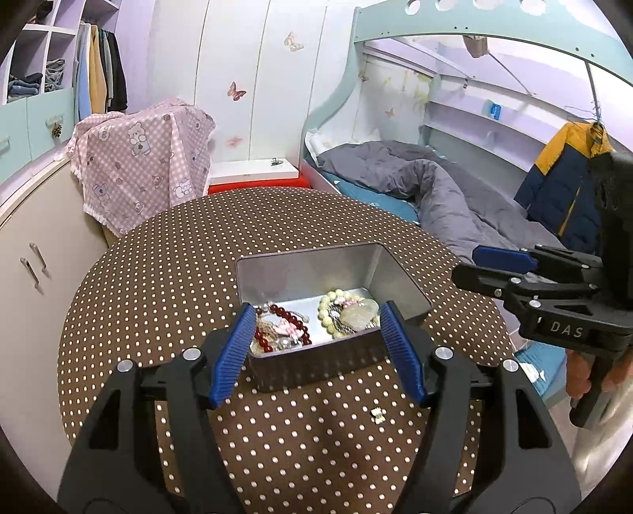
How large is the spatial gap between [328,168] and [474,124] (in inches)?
47.61

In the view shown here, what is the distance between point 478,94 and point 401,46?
69.8 cm

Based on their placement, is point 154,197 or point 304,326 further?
point 154,197

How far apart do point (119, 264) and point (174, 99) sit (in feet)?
4.54

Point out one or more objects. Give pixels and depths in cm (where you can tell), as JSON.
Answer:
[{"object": "pale cream bead bracelet", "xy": [336, 302]}, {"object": "dark red bead bracelet", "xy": [292, 318]}, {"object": "open metal tin", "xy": [312, 276], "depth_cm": 23.1}, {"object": "translucent stone-like pendant", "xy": [360, 314], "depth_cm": 22.1}]

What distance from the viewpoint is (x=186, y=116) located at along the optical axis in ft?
2.88

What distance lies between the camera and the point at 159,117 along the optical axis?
646mm

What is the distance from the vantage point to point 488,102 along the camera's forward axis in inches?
48.12

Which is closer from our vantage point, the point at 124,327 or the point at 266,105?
the point at 124,327

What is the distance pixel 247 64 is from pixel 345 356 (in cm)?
163.0

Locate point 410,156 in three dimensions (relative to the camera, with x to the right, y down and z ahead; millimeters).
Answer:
(600, -573, 1438)

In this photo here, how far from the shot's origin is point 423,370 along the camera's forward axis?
6.6 cm

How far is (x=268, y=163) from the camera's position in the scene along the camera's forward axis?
150.4 cm

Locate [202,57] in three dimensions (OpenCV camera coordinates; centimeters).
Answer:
(-69.4, -113.0, 102.1)

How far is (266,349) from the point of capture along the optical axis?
0.19 metres

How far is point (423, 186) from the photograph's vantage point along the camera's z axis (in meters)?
1.06

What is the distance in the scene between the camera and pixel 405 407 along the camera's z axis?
16.1 centimetres

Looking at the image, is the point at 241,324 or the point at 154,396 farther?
the point at 241,324
